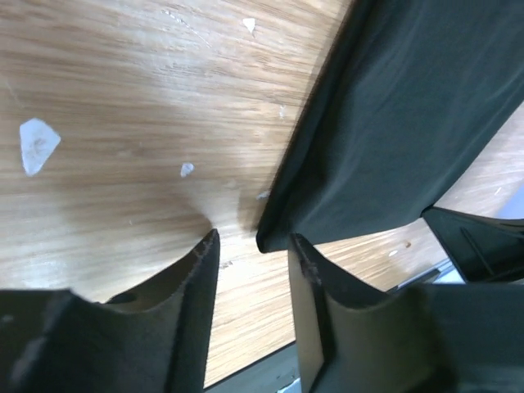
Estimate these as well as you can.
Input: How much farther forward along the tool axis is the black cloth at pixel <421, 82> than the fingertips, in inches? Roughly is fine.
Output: 3
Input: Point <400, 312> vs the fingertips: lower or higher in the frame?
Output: Lower
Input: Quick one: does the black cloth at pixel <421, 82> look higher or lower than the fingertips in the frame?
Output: Higher
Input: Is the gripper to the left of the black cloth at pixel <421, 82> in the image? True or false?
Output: True
